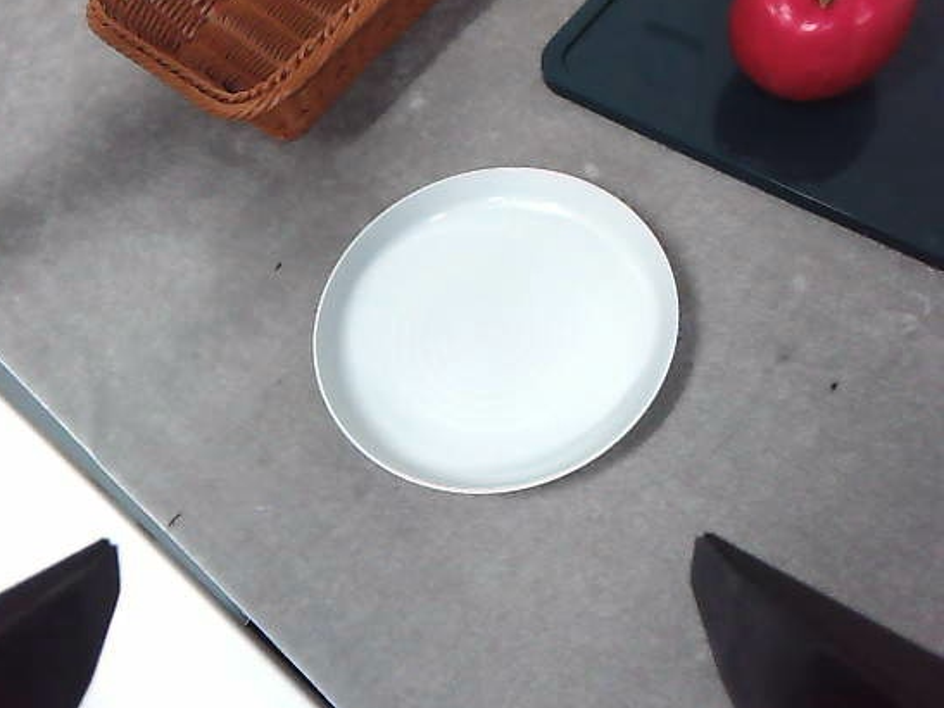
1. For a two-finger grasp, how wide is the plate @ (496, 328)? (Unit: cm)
18.5 cm.
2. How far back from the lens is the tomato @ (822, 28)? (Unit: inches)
14.3 in.
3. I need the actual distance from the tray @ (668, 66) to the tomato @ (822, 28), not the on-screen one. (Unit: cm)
9.5 cm.
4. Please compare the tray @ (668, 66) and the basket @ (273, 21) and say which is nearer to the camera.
The tray.
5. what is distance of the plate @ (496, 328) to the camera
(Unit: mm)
406 mm.
